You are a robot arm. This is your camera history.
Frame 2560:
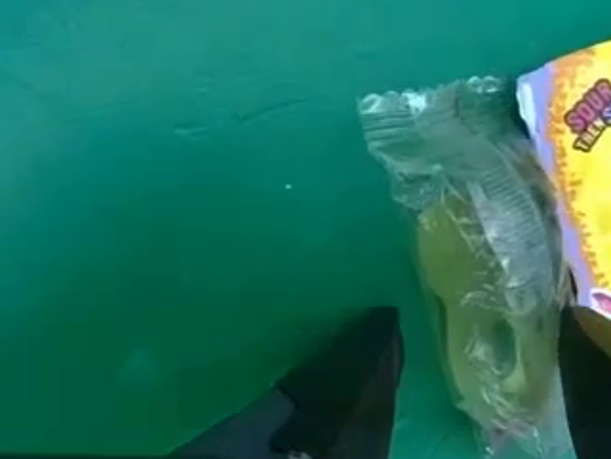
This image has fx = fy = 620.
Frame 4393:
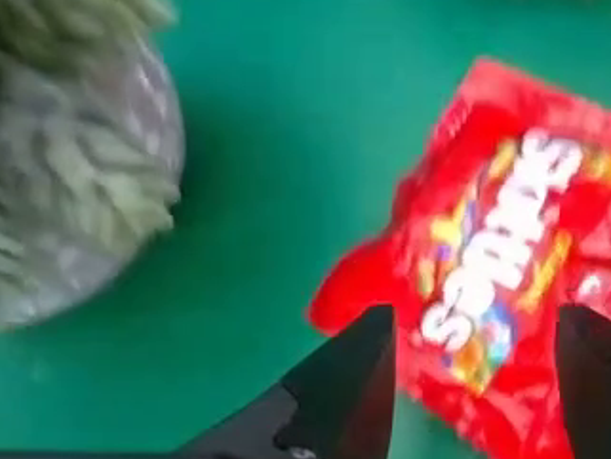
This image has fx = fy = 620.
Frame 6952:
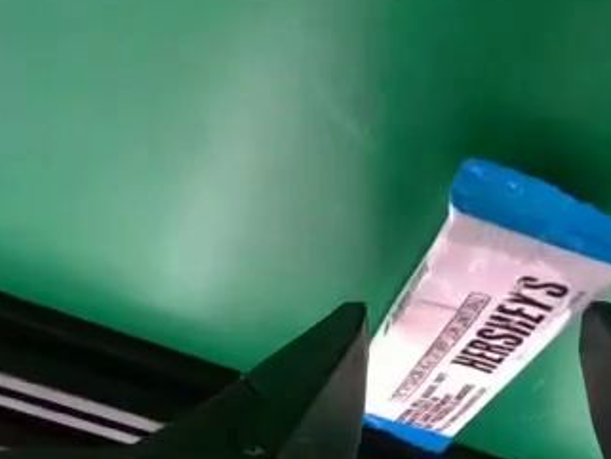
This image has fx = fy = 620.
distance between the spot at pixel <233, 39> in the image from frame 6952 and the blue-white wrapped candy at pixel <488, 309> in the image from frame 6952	6.1 cm
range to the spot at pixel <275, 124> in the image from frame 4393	17.8 cm
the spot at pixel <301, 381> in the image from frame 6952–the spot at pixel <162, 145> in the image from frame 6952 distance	5.5 cm
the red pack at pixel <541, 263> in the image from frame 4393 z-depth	12.9 cm
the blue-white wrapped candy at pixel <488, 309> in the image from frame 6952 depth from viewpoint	10.6 cm
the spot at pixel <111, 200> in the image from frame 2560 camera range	9.5 cm
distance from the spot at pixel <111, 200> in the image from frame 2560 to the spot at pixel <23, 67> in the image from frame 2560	2.1 cm
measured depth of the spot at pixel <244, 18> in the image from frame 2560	9.9 cm
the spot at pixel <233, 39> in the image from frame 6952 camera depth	9.2 cm
